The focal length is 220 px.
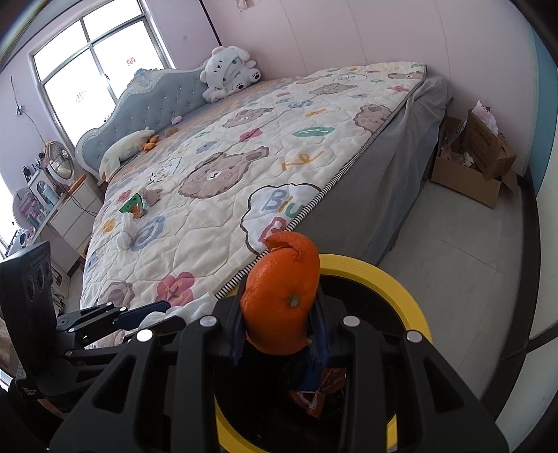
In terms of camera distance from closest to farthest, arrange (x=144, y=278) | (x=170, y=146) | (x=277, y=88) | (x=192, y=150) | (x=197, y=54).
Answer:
(x=144, y=278) → (x=192, y=150) → (x=170, y=146) → (x=277, y=88) → (x=197, y=54)

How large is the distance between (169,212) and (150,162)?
0.819m

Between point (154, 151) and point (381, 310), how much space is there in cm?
153.7

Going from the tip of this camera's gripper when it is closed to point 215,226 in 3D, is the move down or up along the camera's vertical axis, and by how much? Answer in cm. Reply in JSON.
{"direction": "up", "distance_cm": 3.6}

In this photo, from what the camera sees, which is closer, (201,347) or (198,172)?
(201,347)

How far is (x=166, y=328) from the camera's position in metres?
0.134

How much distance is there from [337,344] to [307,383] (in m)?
0.374

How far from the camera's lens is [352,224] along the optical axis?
0.396 meters

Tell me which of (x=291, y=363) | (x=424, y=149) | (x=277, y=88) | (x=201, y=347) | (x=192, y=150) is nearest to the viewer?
(x=201, y=347)

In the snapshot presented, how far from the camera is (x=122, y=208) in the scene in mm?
457

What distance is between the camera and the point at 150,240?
0.367 metres

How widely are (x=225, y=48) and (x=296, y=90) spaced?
54.81 inches

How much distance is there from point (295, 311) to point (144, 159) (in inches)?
57.65

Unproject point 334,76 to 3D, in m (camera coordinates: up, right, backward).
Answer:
(0.928, 0.337, -1.057)

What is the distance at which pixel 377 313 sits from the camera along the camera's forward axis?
0.230 metres

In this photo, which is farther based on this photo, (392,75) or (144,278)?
(392,75)

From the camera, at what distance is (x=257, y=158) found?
0.456m

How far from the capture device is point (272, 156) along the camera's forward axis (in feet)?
1.440

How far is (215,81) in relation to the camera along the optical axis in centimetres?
178.5

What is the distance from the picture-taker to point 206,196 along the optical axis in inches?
16.33

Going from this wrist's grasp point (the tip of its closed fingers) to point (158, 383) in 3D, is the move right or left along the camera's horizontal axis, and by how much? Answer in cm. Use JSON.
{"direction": "left", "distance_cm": 4.4}

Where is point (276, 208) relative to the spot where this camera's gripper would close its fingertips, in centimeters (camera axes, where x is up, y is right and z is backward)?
(6.3, -0.7, -19.1)

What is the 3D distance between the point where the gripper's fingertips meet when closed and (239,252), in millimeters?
168

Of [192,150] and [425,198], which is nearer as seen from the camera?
[192,150]

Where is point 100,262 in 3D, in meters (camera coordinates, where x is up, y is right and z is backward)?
(-0.089, -0.440, -0.381)

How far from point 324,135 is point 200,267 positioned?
0.371 meters

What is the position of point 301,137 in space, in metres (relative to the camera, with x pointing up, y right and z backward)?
(0.208, 0.050, -0.471)
